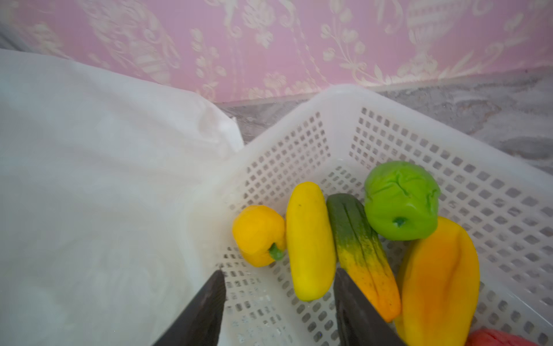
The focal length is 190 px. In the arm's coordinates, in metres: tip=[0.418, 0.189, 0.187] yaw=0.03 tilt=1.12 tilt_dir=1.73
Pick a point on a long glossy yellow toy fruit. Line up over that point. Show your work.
Long glossy yellow toy fruit: at (312, 253)
Going straight down, the gripper lands at: (309, 301)
Gap right in the image: about 0.009 m
Gap up in the image: about 0.039 m
Image right, in the arm's axes = (cos(yaw), sin(yaw)) = (cos(0.03), sin(0.03)) = (1.000, 0.030)
Image up, in the arm's axes = (-sin(yaw), cos(yaw)) = (-0.030, 1.000)
Move = gap right * image right + gap up * image up = 0.009 * (1.000, 0.030) + 0.039 * (-0.030, 1.000) = (0.008, 0.039) m
Target = tip + move = (0.418, 0.189) + (0.008, 0.039) = (0.426, 0.228) m
Distance to move = sqrt(0.008^2 + 0.039^2) = 0.040 m
Already lined up (within 0.02 m)? 0.040 >= 0.02, so no
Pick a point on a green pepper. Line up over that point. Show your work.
Green pepper: at (402, 189)
Going straight down, the gripper lands at: (309, 301)
Gap right in the image: about 0.104 m
Gap up in the image: about 0.081 m
Image right, in the arm's axes = (cos(yaw), sin(yaw)) = (cos(0.03), sin(0.03)) = (1.000, 0.030)
Image up, in the arm's axes = (-sin(yaw), cos(yaw)) = (-0.030, 1.000)
Move = gap right * image right + gap up * image up = 0.104 * (1.000, 0.030) + 0.081 * (-0.030, 1.000) = (0.102, 0.084) m
Target = tip + move = (0.418, 0.189) + (0.102, 0.084) = (0.520, 0.273) m
Distance to move = sqrt(0.102^2 + 0.084^2) = 0.132 m
Already lined up (within 0.02 m)? 0.132 >= 0.02, so no
